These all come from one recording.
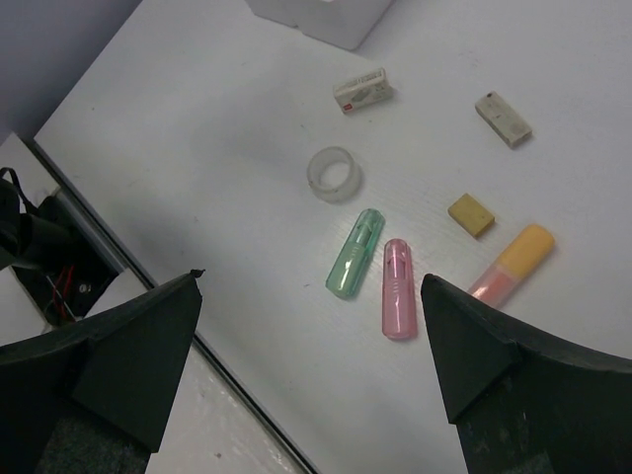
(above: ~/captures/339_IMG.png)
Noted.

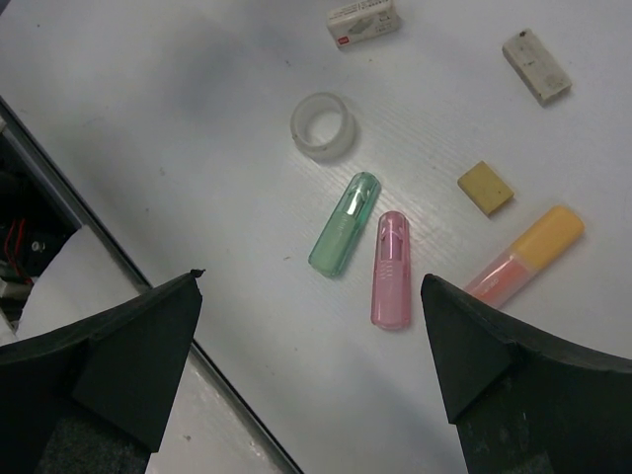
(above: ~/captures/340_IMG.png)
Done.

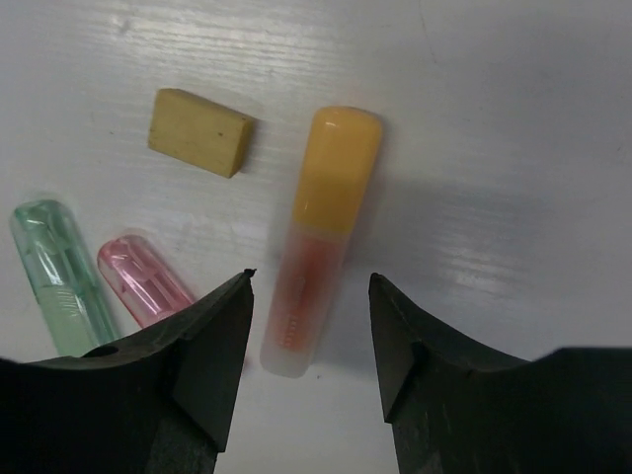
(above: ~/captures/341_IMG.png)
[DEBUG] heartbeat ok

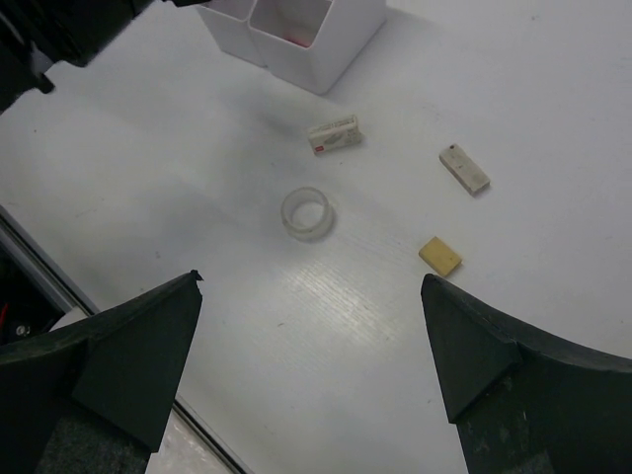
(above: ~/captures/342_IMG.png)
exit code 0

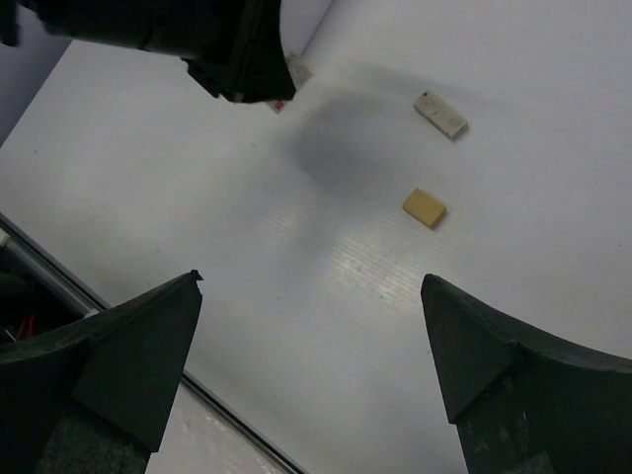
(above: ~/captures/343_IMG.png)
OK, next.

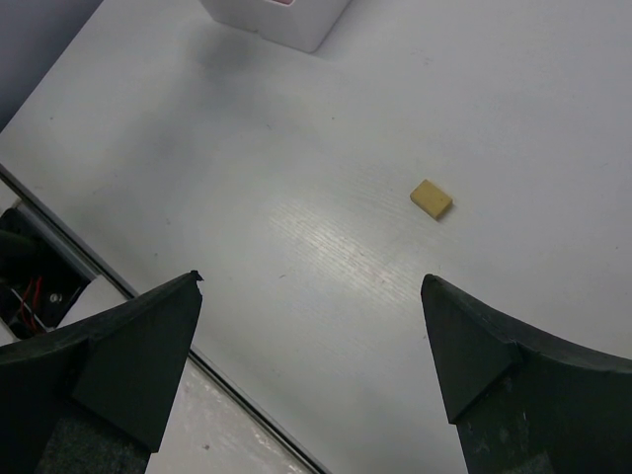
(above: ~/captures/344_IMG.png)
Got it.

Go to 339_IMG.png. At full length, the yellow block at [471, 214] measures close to 3.4 cm.
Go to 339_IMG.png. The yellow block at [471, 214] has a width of 2.3 cm.
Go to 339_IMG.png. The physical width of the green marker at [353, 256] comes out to 2.7 cm.
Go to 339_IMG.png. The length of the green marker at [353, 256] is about 8.6 cm.
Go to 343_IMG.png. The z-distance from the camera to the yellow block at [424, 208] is 33.7 cm.
